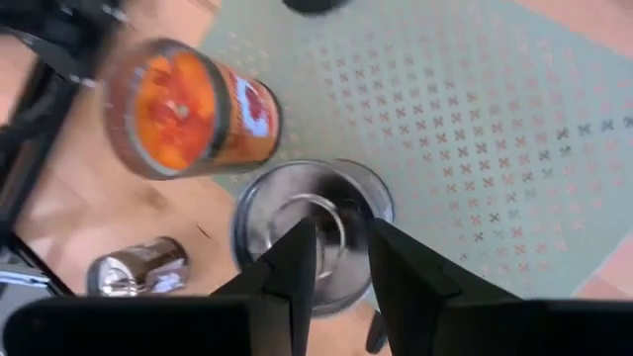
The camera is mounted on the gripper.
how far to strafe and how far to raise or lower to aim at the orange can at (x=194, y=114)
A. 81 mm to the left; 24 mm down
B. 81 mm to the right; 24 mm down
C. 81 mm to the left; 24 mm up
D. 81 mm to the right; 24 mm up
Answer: C
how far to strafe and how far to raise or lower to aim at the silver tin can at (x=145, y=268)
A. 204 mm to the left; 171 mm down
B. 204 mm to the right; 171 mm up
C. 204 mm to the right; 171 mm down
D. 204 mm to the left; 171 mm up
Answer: A
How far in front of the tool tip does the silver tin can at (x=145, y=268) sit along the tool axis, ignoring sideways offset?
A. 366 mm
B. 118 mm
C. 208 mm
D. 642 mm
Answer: C
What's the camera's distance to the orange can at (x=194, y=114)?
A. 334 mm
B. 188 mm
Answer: B
